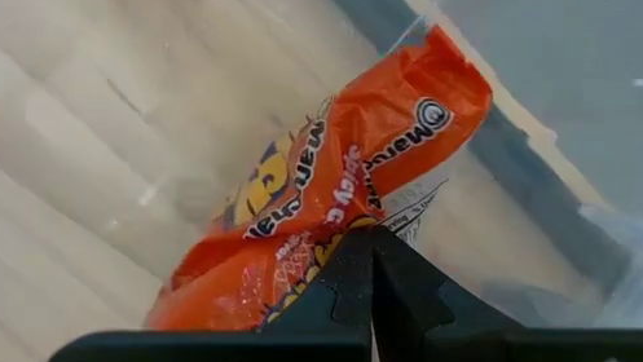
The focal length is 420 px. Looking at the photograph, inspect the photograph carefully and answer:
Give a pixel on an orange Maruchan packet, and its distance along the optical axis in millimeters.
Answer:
(348, 180), 116 millimeters

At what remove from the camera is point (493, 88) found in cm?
23.7

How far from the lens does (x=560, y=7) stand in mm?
243

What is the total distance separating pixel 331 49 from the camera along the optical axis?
0.730ft

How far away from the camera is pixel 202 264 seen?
0.132 metres

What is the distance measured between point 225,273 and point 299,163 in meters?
0.038

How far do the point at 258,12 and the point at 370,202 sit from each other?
0.142 m

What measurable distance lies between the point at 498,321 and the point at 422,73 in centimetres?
8.2

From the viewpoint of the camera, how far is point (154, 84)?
210 millimetres

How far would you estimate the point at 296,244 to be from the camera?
0.383ft

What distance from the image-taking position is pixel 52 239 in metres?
0.206

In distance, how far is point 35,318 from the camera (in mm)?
206

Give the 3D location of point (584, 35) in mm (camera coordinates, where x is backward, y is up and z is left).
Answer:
(-245, 88, -159)

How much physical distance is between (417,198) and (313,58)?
0.396ft

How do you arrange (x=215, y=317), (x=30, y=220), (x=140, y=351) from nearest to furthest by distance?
(x=140, y=351), (x=215, y=317), (x=30, y=220)

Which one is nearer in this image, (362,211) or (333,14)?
(362,211)

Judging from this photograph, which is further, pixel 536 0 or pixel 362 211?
pixel 536 0

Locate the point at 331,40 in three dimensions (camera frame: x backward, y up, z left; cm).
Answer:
(-22.2, 7.5, -0.6)
